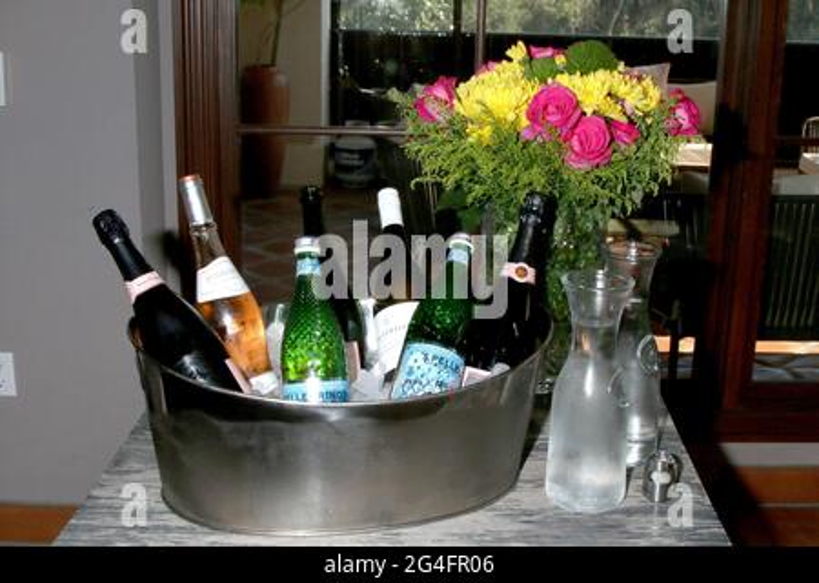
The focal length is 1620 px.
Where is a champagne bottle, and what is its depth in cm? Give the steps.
Location: (226, 294)
Edges: (182, 179), (266, 396)
Apparent size = sqrt((266 - 182)**2 + (396 - 179)**2) = 233 px
Physical size ~ 28.1 cm
Depth = focal length * physical size / apparent size = 1620 * 28.1 / 233 = 195.4 cm
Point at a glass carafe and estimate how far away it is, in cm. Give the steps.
Location: (590, 399)
Edges: (583, 511), (597, 270)
Apparent size = sqrt((597 - 583)**2 + (511 - 270)**2) = 241 px
Physical size ~ 26.3 cm
Depth = focal length * physical size / apparent size = 1620 * 26.3 / 241 = 176.8 cm
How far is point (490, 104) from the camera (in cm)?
191.4
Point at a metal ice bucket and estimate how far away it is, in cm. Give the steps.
Location: (333, 452)
Edges: (159, 456), (523, 449)
Apparent size = sqrt((523 - 159)**2 + (456 - 449)**2) = 364 px
Physical size ~ 37.0 cm
Depth = focal length * physical size / apparent size = 1620 * 37.0 / 364 = 164.7 cm
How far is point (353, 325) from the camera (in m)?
1.979
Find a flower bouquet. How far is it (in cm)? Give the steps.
Location: (550, 143)
Edges: (408, 143), (688, 139)
Apparent size = sqrt((688 - 408)**2 + (143 - 139)**2) = 280 px
Physical size ~ 33.9 cm
Depth = focal length * physical size / apparent size = 1620 * 33.9 / 280 = 196.1 cm
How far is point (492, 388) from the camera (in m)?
1.661
